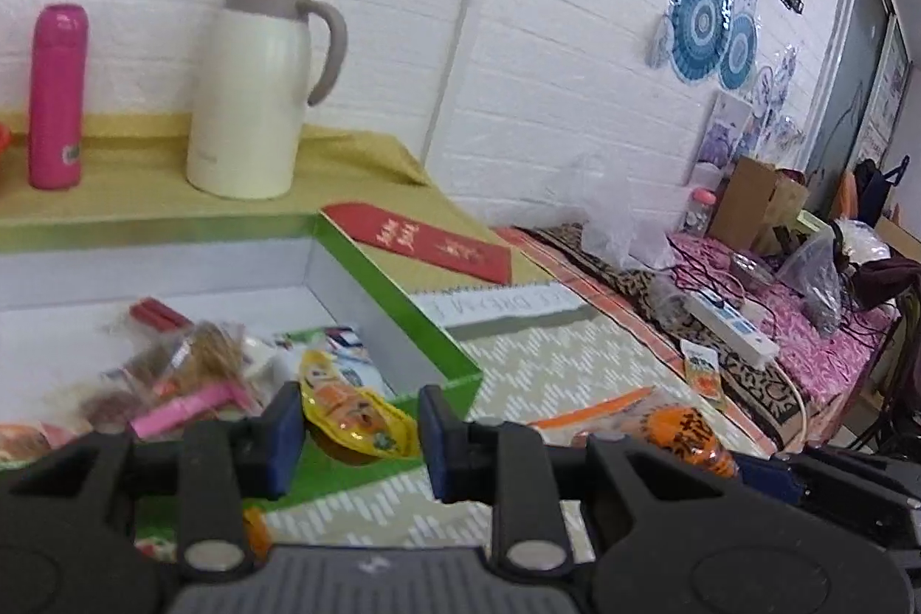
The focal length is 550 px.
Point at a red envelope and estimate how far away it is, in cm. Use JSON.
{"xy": [421, 243], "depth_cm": 61.1}
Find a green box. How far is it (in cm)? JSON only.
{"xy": [404, 317], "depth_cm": 35.6}
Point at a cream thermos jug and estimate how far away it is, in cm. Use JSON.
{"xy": [257, 88], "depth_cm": 56.8}
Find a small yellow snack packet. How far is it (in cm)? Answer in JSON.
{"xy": [353, 415], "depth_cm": 14.1}
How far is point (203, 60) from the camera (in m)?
0.583
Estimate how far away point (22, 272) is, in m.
0.329
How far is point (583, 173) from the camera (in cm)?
106.9
